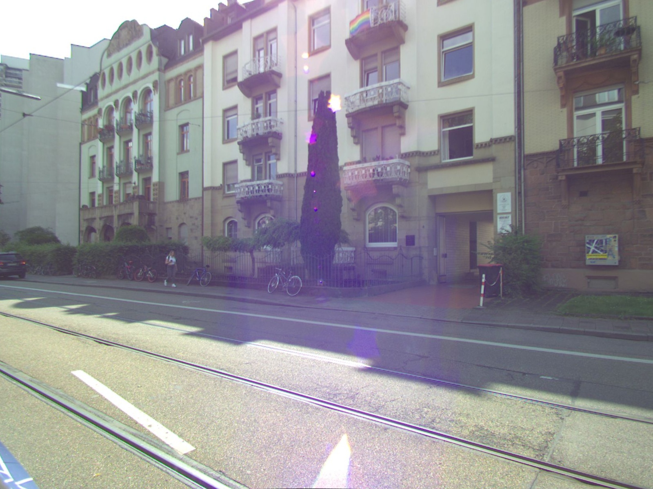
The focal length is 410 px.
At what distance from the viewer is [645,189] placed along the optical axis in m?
13.8

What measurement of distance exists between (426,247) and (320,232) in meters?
5.59

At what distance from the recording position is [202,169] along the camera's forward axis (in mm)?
27735

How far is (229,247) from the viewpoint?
1931cm

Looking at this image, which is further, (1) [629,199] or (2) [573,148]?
(2) [573,148]

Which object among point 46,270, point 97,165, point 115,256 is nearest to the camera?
point 115,256

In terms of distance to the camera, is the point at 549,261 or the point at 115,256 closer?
the point at 549,261

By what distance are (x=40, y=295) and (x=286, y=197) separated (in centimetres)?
1234

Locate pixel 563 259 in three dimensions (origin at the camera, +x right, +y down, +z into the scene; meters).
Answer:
(8.59, 0.54, 15.08)

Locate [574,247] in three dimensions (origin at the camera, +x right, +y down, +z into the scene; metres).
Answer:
(8.87, 0.11, 14.91)

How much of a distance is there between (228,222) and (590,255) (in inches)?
788

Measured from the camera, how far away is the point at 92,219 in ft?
110

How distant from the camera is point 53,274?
1096 inches

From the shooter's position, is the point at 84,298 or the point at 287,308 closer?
the point at 287,308

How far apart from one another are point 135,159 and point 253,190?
1514cm

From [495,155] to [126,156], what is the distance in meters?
30.0

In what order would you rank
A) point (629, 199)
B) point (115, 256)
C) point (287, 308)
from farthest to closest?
point (115, 256), point (629, 199), point (287, 308)

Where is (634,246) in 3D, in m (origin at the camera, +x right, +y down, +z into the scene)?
(10.24, 0.05, 13.89)

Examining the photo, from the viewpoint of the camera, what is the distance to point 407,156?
1846cm

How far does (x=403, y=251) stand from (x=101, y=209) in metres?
26.0

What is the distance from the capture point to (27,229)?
158 ft

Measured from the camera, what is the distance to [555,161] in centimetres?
1529

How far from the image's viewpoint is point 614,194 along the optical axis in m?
14.3
